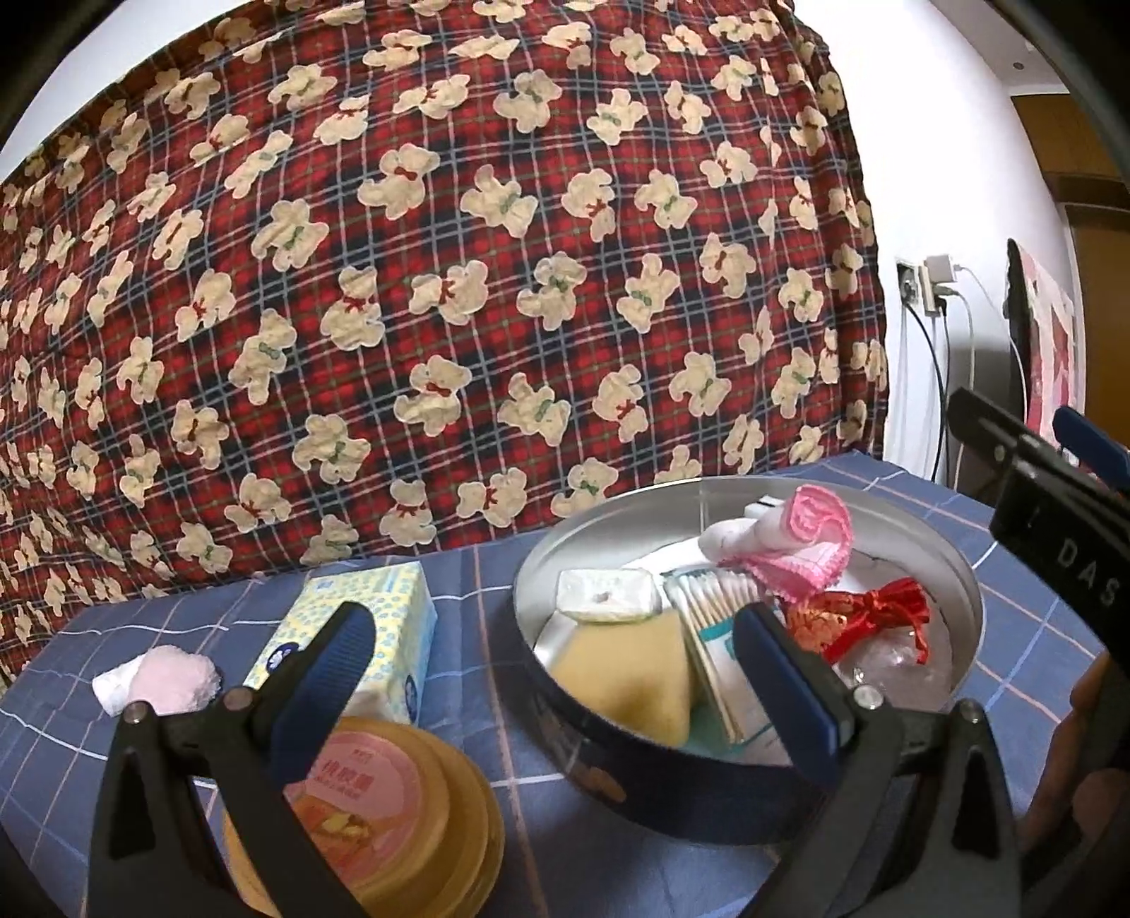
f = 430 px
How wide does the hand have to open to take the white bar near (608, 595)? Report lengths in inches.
1.1 in or so.
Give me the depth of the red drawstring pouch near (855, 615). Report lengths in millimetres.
Its depth is about 176 mm.
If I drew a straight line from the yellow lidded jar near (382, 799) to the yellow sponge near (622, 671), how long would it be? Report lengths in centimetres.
About 11.3 cm apart.
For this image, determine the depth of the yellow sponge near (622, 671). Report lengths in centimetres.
Maybe 17.5 cm.
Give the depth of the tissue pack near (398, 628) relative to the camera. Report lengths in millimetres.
221 mm.
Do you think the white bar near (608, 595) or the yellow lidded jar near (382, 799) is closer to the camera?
The yellow lidded jar is the nearer one.
